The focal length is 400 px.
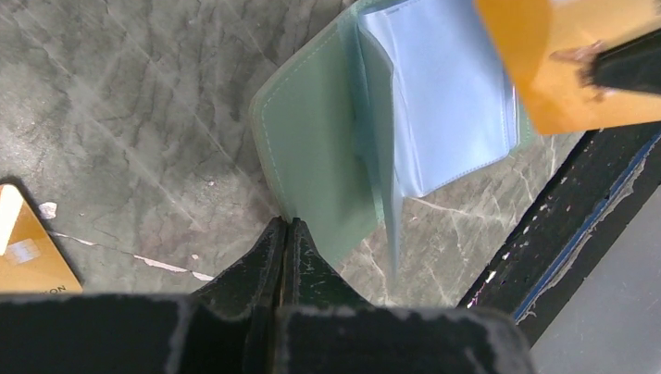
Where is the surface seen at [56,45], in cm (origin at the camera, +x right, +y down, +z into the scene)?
(-8.8, -4.5, 12.2)

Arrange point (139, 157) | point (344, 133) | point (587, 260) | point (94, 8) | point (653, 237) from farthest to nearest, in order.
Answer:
point (653, 237)
point (587, 260)
point (344, 133)
point (139, 157)
point (94, 8)

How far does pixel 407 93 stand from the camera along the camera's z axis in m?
0.17

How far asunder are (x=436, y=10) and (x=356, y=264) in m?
0.13

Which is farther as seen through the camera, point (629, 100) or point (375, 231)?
point (375, 231)

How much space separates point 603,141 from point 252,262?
0.28m

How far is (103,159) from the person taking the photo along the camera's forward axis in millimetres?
143

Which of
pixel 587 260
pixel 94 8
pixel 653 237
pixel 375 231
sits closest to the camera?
pixel 94 8

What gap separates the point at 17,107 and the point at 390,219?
0.514ft

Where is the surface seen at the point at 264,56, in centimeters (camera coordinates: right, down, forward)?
(-2.6, -5.1, 15.4)

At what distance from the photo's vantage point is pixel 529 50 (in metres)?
0.15

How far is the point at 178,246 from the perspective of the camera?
0.17 meters

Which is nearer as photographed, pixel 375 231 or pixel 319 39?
pixel 319 39

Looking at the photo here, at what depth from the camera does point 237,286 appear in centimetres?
8.2

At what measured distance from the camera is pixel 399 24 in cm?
16.3

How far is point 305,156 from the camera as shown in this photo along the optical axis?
0.15 metres

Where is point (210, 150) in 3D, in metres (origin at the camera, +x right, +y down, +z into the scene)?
(-0.049, -0.015, 0.160)

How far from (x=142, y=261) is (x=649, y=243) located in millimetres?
433

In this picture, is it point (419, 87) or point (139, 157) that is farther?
point (419, 87)

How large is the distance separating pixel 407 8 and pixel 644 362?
0.61 metres

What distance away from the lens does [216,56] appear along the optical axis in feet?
0.48

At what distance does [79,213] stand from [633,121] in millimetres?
220

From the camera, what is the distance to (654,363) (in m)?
0.56
